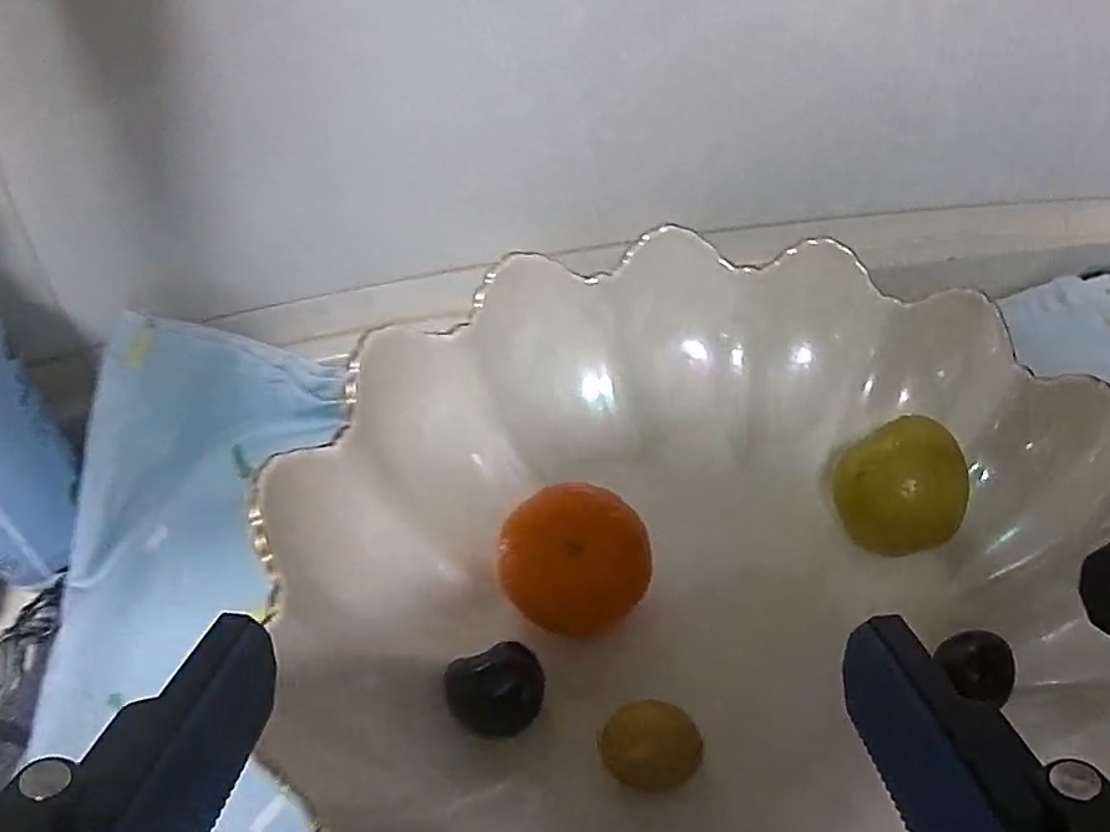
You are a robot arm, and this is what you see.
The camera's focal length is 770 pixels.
1. If you scanned the image starting at its right edge, which would you reach last, the big yellow-green fruit at (900,485) or the dark plum?
1) the big yellow-green fruit
2) the dark plum
2
2. After mirroring the image left-to-right, would the dark plum sit to the left or right of the big yellow-green fruit at (900,485)?
1) left
2) right
2
3. A scan reads the image's pixels row by row starting from the bottom. Which does it reach first, the big yellow-green fruit at (900,485) or the small yellow fruit at (650,746)?
1) the small yellow fruit
2) the big yellow-green fruit
1
4. If detections are sorted by top-left-origin y in ascending order, which comes first, the dark plum or the big yellow-green fruit at (900,485)?
1) the big yellow-green fruit
2) the dark plum
1
